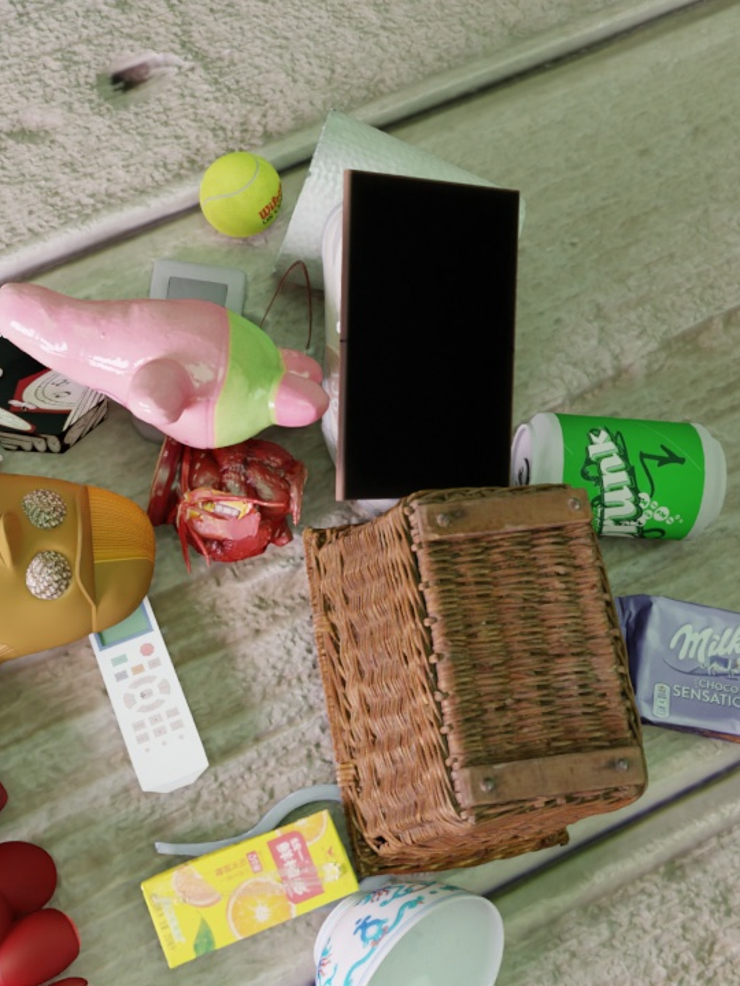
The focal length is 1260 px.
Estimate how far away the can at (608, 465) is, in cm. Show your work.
Opposite edges: (510, 469), (726, 484)
True size ≈ 15.9 cm
Apparent size = sqrt((726 - 510)^2 + (484 - 469)^2) = 217 px
Distance from the camera = focal length * true size / apparent size = 1260 * 15.9 / 217 = 92.3 cm
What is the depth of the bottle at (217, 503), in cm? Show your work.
Opposite edges: (148, 504), (302, 504)
True size ≈ 11.1 cm
Apparent size = 302 - 148 = 154 px
Distance from the camera = focal length * true size / apparent size = 1260 * 11.1 / 154 = 90.8 cm
